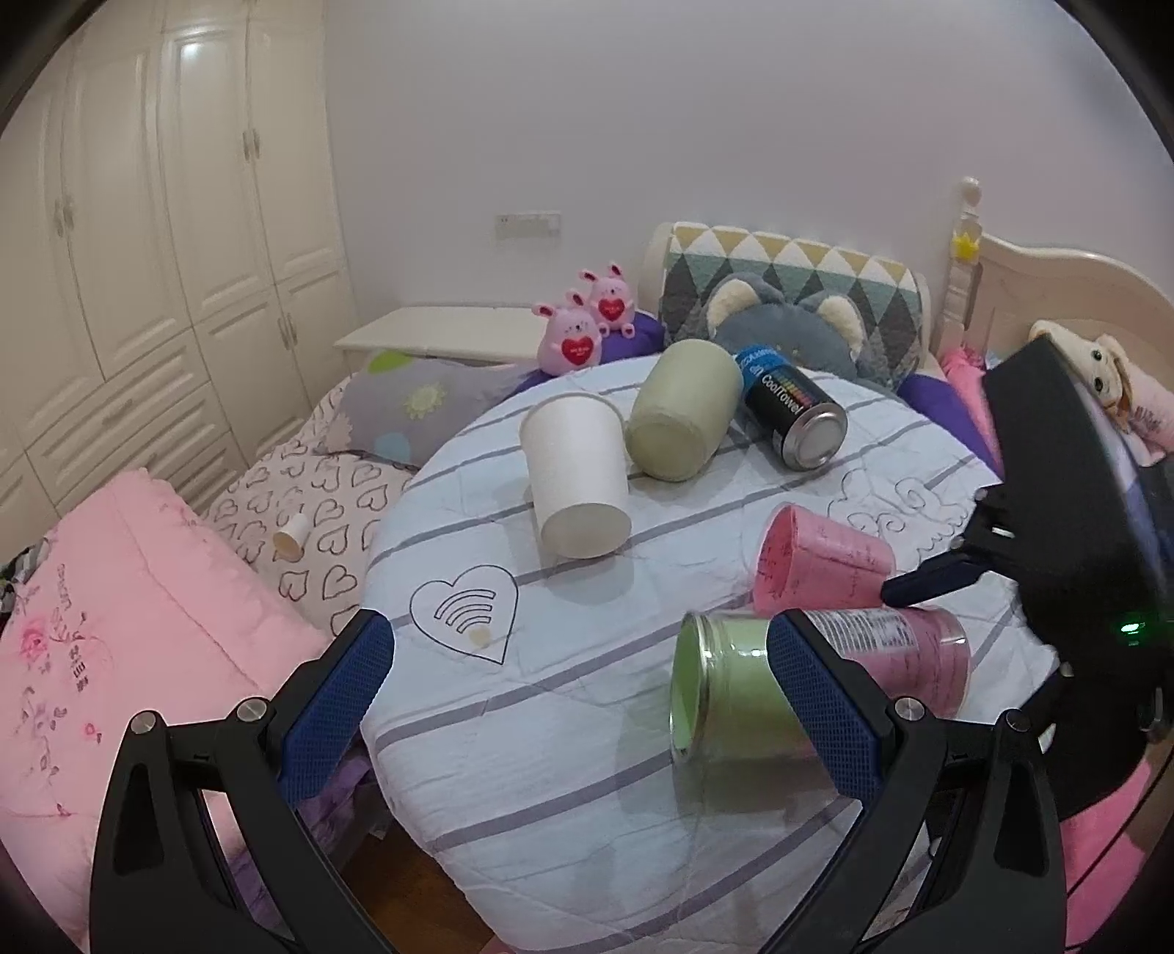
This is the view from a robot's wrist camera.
A hand reaching in from which edge of the photo is less likely to knock the pink cup at (813, 561), left or right? left
If you number the objects in this photo along a horizontal line so that the pink cup at (813, 561) gets a smaller number than the white paper cup at (572, 435), do you start counting from the left or right? right
If a depth cutoff kept only the closer of the pink cup at (813, 561) and the white paper cup at (572, 435), would the pink cup at (813, 561) be kept? yes
A laser rangefinder at the camera fires one pulse that strikes both the pink cup at (813, 561) and the white paper cup at (572, 435). Does the reflection off the pink cup at (813, 561) come back later? no
